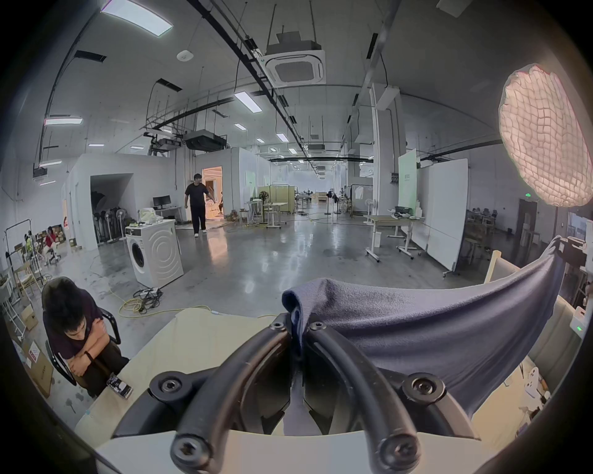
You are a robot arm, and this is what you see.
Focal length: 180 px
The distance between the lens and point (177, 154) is 5.51m.
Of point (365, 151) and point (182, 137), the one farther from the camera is point (365, 151).
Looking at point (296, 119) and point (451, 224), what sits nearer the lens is point (451, 224).
